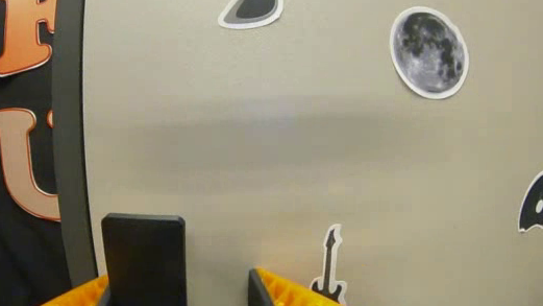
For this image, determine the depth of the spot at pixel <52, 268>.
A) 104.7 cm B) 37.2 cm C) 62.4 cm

C

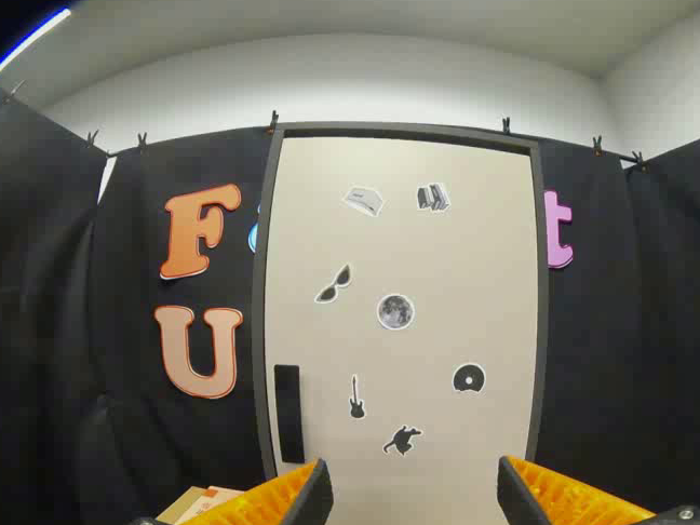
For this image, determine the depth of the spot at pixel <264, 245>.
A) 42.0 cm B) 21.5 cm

A

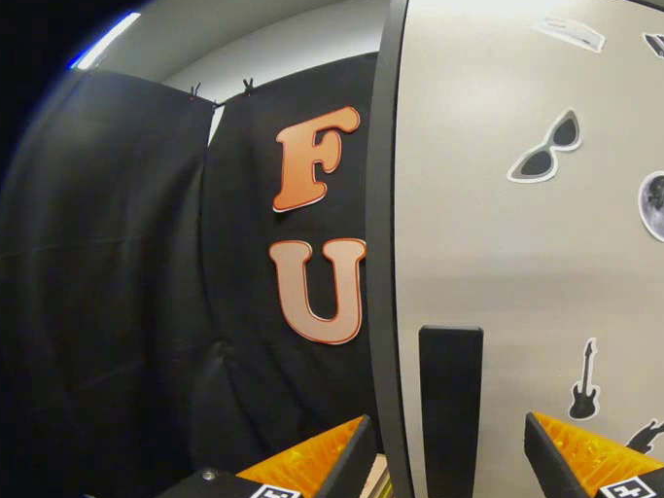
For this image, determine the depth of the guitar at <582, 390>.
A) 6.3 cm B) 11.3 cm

B

